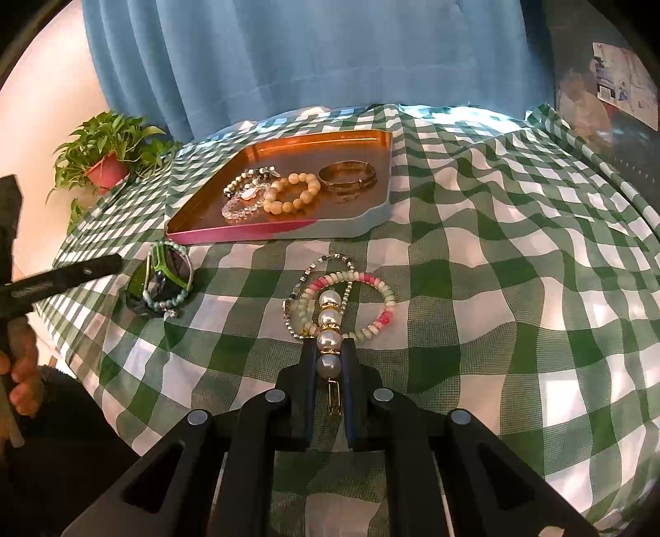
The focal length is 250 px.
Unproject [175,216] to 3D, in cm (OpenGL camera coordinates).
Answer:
(-18.9, 7.9, -26.5)

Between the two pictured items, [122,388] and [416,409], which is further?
[122,388]

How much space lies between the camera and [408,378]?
0.364ft

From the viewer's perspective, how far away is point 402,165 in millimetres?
260

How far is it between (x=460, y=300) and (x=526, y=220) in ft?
0.388

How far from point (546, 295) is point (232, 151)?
55.0 cm

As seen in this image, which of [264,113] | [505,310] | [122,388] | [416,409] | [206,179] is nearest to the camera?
[416,409]

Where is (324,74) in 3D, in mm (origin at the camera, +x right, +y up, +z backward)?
(-10, 434, -403)

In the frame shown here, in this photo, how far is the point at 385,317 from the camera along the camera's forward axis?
138 millimetres

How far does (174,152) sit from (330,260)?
714 mm

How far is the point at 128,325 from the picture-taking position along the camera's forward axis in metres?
0.176

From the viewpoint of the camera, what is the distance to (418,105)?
40.2cm

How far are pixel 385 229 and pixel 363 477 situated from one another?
0.162 metres

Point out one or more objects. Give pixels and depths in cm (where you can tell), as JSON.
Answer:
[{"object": "potted plant", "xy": [105, 165]}, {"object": "silver chain bracelet", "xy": [325, 257]}, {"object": "pale bead bracelet", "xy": [177, 300]}, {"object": "tray", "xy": [371, 215], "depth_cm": 18.1}, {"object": "pearl hair clip", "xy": [330, 318], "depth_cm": 12.7}, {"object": "pink-and-green bead bracelet", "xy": [384, 289]}]

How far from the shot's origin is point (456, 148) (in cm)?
28.6

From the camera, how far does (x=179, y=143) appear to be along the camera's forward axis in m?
0.589

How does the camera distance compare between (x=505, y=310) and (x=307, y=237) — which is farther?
(x=307, y=237)

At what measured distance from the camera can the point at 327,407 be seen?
0.112 metres
